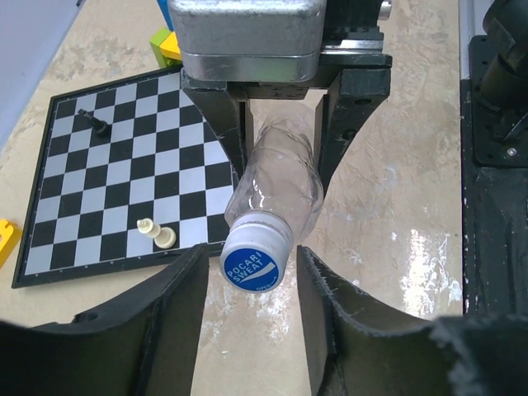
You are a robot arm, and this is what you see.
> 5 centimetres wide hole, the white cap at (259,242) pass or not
yes
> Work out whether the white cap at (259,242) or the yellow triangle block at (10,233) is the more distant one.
the yellow triangle block
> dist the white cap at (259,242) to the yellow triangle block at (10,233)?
about 0.477 metres
